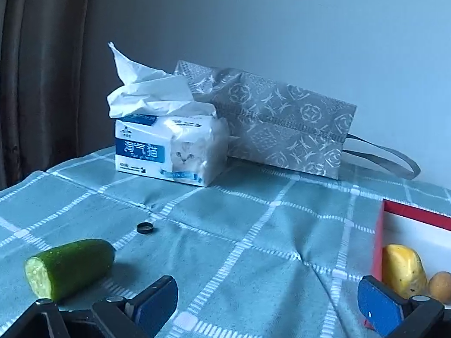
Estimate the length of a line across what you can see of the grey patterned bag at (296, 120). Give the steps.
Real size ≈ 12.0 cm
Opposite edges: (283, 167), (306, 90)
Apparent size = √((306 - 283)² + (167 - 90)²) = 80 px
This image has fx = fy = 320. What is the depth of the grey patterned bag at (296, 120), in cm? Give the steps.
Depth = focal length · real size / apparent size = 320 · 12.0 / 80 = 48.0 cm
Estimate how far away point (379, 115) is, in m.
0.709
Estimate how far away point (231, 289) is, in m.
0.230
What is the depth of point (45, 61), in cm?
63.2
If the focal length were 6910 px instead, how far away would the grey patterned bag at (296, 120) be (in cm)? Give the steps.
Depth = focal length · real size / apparent size = 6910 · 12.0 / 80 = 1036.5 cm
